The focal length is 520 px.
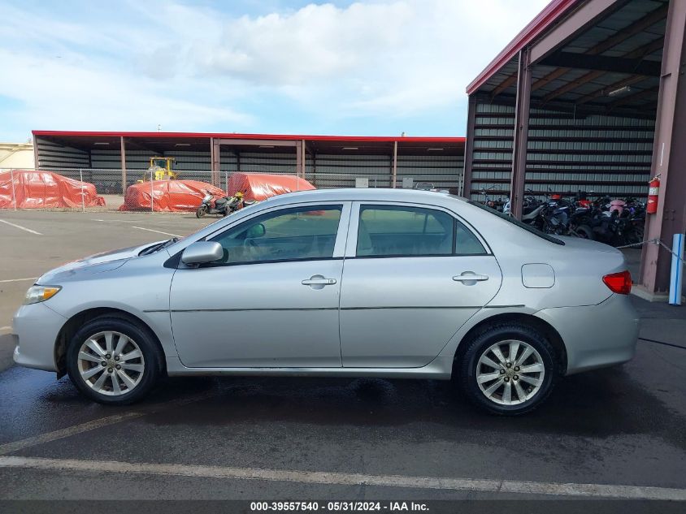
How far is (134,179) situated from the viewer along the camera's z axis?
40.5 m

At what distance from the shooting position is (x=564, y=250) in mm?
3712

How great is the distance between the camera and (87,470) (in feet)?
9.72

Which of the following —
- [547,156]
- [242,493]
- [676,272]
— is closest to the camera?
[242,493]

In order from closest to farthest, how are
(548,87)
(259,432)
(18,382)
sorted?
(259,432), (18,382), (548,87)

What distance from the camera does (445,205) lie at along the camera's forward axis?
378 cm

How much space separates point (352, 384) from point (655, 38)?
39.1ft

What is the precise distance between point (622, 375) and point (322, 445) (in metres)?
2.86

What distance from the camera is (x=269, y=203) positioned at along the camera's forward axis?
3.89 meters

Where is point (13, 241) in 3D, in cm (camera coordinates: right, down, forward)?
(-831, -39, 1305)

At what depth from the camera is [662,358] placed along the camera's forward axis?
489 centimetres

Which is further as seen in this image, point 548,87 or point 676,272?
point 548,87

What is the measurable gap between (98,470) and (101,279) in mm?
1312

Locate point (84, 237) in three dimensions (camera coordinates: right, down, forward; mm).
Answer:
(-7099, -538, 14240)

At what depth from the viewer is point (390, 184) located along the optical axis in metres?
37.3

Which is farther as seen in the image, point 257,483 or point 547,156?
point 547,156

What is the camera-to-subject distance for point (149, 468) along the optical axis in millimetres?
2991

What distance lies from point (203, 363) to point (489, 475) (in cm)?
204

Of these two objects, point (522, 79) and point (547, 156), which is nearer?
point (522, 79)

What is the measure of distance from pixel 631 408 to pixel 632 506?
1384 mm

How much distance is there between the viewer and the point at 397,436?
339cm

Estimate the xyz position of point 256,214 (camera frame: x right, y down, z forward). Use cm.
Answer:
(-64, -31, 382)

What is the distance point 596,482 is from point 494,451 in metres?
0.58
